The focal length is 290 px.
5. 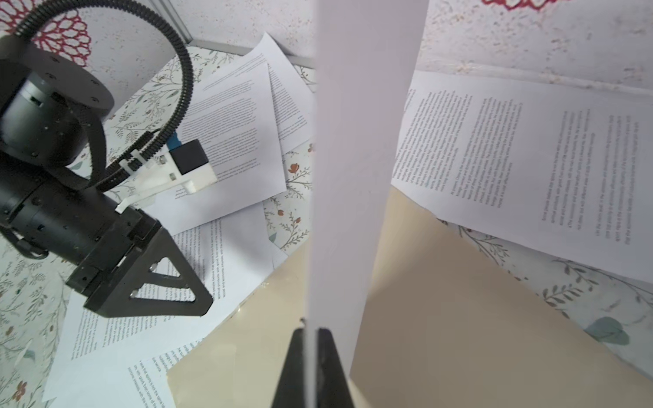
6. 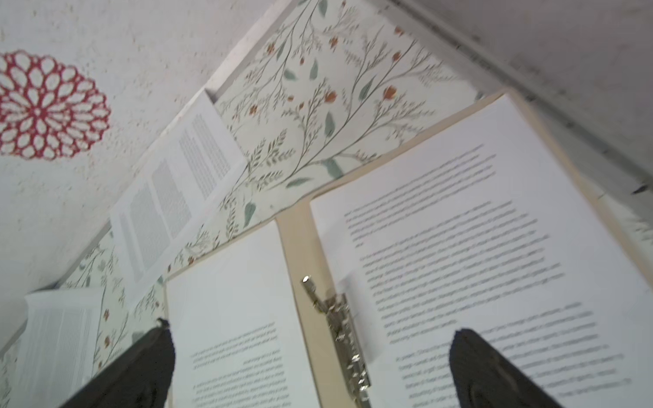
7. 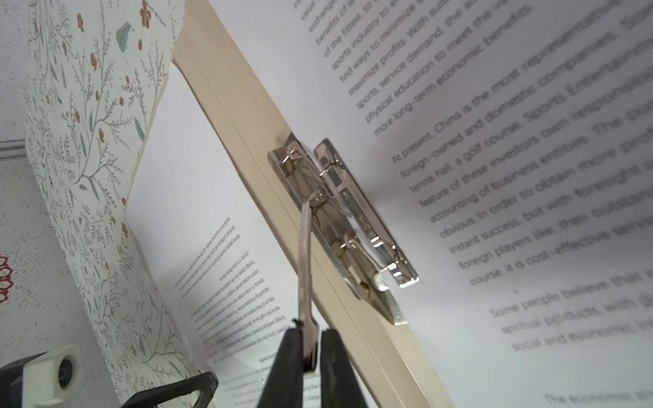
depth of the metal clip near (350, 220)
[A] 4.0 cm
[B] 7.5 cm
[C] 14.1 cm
[C]
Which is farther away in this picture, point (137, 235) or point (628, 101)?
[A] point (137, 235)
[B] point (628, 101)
[A]
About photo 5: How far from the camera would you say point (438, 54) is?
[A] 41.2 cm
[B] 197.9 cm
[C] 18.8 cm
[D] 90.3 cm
[A]
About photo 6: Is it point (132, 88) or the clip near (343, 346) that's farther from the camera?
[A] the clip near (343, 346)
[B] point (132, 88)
[B]
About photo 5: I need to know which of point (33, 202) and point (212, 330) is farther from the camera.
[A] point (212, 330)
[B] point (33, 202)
[A]
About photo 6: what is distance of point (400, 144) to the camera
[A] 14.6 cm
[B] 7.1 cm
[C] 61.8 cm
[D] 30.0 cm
[D]
